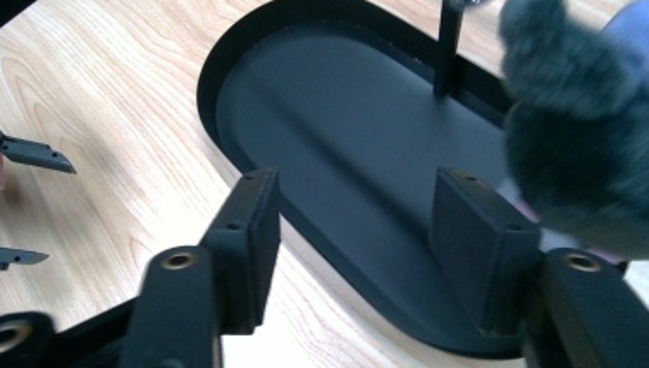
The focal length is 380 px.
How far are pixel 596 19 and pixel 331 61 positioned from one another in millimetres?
195

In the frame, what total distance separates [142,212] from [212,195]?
5.6cm

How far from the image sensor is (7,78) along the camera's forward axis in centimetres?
36.5

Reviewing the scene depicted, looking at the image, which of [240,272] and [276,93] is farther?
[276,93]

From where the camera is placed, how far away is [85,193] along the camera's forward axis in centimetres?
29.4

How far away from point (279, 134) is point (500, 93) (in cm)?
15.2

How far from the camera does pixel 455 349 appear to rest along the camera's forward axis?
0.201 m

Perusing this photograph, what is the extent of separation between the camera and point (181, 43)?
0.335 metres

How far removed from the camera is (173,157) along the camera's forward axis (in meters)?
0.290

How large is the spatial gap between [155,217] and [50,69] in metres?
0.211

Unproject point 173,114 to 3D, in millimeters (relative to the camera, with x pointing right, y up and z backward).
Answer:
(-124, 57, -307)

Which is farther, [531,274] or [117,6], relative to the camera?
[117,6]

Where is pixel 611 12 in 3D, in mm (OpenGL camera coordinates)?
(208, 124, -267)

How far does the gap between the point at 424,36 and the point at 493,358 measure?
0.671ft

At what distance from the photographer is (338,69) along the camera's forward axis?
0.943 feet

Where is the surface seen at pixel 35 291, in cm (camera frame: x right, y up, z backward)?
(-20.9, -7.8, -26.9)

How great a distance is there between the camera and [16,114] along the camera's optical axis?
1.126ft

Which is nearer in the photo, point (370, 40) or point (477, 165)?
point (477, 165)

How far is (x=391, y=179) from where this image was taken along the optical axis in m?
0.247

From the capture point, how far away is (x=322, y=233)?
0.801 ft

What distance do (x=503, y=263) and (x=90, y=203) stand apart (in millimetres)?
305

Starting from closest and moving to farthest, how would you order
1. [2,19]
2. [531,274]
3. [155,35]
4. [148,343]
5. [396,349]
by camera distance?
[148,343] → [531,274] → [396,349] → [155,35] → [2,19]

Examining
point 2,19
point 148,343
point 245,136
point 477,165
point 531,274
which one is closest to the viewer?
point 148,343
